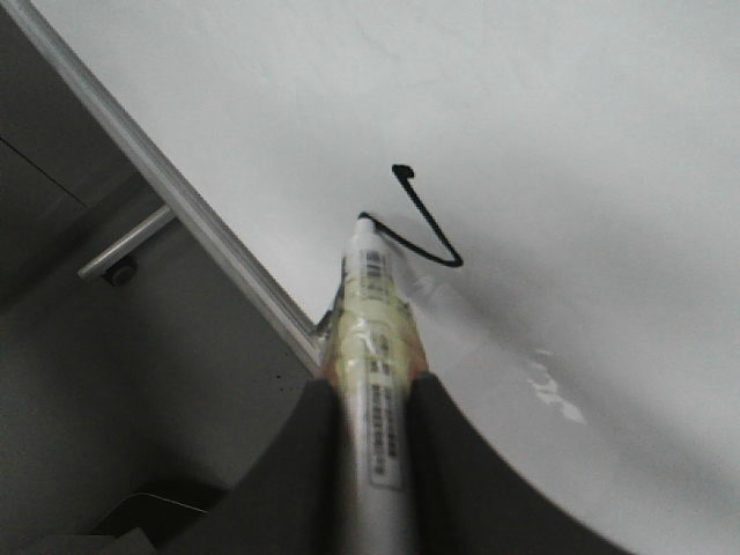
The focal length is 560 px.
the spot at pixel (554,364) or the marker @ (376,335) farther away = The spot at pixel (554,364)
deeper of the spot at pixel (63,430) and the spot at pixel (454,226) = The spot at pixel (63,430)
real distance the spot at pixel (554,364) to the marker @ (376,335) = 5.7 centimetres
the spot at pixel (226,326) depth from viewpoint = 112.7 centimetres
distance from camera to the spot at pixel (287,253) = 22.4 centimetres
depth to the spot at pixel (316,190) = 19.7 centimetres
